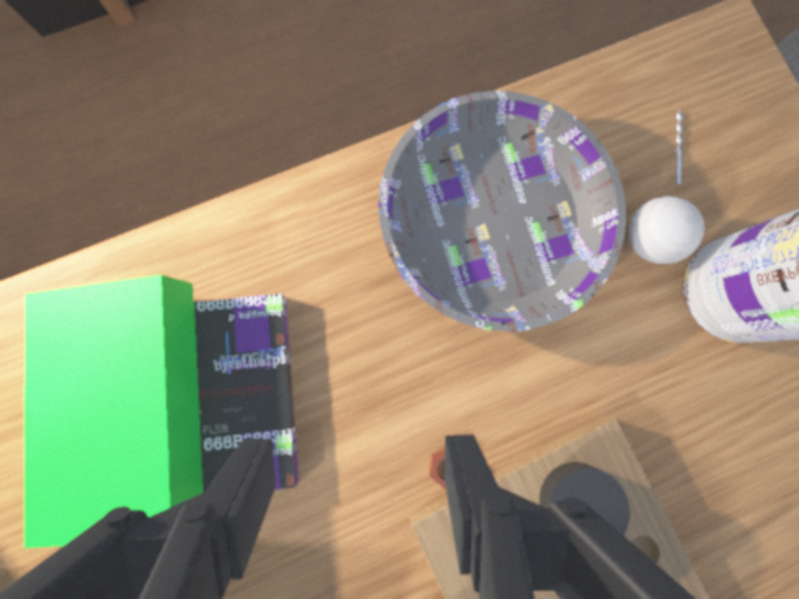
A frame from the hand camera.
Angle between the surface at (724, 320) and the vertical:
0 degrees
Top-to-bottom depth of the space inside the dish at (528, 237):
0.9 inches
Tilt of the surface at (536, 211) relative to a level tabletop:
0 degrees
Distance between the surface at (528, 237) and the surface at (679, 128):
5.1 inches
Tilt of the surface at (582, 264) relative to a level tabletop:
49 degrees
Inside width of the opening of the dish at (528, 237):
5.3 inches
